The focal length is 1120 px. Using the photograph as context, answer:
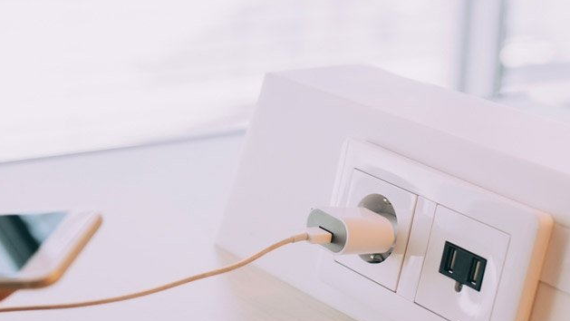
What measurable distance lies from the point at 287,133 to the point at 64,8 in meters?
1.49

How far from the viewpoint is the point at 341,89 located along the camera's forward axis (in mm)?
872

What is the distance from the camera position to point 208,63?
8.37 feet

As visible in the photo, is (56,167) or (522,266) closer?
(522,266)

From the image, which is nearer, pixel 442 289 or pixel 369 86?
pixel 442 289

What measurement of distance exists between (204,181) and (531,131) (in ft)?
1.37

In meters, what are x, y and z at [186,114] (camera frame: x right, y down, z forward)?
(-0.23, -0.10, 2.55)

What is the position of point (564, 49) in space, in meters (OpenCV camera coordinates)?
(0.68, -0.27, 2.83)

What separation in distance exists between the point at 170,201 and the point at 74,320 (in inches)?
10.5

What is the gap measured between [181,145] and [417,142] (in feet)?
1.72

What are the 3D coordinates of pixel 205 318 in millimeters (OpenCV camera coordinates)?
(-58, 116, 815)

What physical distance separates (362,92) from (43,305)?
291 millimetres

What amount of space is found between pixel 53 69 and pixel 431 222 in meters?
1.67

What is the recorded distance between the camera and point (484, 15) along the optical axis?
277 cm

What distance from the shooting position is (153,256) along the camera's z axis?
3.01 feet

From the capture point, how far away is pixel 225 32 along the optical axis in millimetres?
2559

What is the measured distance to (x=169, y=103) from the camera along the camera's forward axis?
251 cm

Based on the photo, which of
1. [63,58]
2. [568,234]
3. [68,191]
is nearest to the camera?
[568,234]

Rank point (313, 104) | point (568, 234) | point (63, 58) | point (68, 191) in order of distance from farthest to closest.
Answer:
1. point (63, 58)
2. point (68, 191)
3. point (313, 104)
4. point (568, 234)

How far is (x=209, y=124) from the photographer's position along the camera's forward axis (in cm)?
260

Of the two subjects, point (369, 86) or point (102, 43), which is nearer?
point (369, 86)

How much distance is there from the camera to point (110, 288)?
847mm

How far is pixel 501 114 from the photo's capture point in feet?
2.75
